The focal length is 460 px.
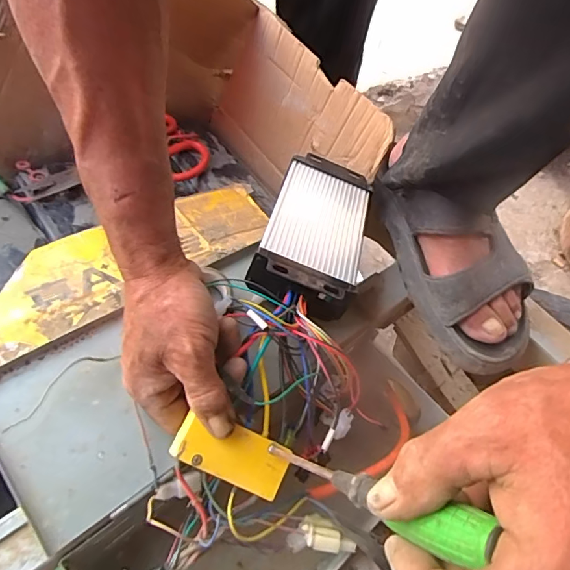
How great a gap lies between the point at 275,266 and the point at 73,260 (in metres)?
0.18

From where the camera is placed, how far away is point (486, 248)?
456 mm

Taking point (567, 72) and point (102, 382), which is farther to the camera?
point (102, 382)

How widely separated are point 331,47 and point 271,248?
35.7 cm

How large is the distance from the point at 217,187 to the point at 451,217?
10.05 inches

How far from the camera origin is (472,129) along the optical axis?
1.084 feet

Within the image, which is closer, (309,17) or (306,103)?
(306,103)

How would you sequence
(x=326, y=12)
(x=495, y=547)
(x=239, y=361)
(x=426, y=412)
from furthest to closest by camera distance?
1. (x=326, y=12)
2. (x=426, y=412)
3. (x=239, y=361)
4. (x=495, y=547)

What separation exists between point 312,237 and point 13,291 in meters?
0.26

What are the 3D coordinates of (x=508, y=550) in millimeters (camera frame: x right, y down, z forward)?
(76, 90, 156)

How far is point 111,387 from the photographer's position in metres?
0.35

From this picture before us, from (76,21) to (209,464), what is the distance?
28.1 cm

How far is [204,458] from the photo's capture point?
1.007 ft

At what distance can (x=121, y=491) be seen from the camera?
0.31 metres

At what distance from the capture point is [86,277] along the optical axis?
0.39m

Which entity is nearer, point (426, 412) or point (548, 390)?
point (548, 390)

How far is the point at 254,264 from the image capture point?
377 mm

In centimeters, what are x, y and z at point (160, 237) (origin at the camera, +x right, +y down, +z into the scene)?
(-8.3, -3.2, 30.7)

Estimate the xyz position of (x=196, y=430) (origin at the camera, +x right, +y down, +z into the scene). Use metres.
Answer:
(-0.059, 0.098, 0.307)

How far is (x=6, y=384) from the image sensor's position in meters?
0.33

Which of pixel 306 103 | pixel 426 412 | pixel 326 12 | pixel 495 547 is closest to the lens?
pixel 495 547

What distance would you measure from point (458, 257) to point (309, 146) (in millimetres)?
204

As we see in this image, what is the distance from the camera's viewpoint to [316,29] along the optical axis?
61.1cm
